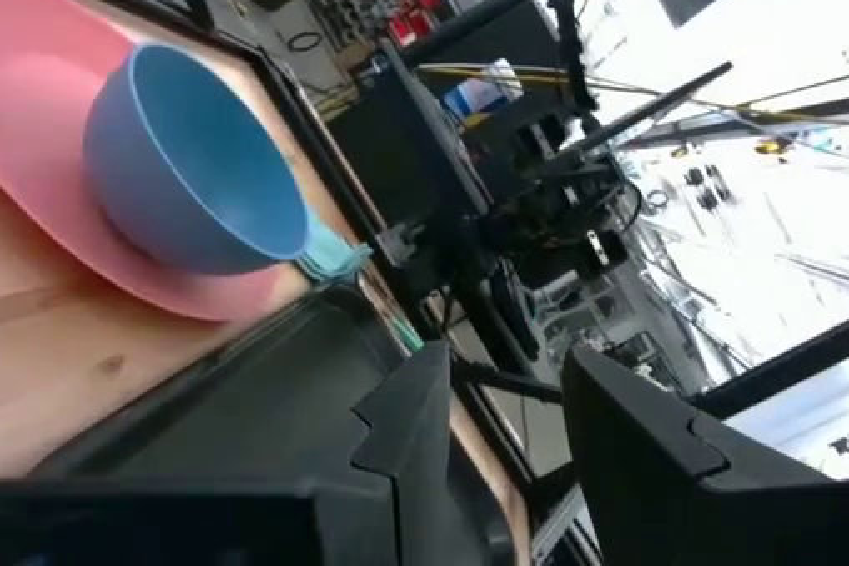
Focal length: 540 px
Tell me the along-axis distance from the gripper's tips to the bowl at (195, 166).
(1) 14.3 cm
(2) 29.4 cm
2
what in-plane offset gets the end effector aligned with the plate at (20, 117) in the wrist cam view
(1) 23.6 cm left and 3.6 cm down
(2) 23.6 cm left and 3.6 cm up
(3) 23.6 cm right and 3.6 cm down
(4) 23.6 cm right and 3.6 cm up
2
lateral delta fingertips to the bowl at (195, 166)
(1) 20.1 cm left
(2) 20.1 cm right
1
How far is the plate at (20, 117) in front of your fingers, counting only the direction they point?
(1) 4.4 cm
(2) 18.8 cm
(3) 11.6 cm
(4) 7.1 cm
2
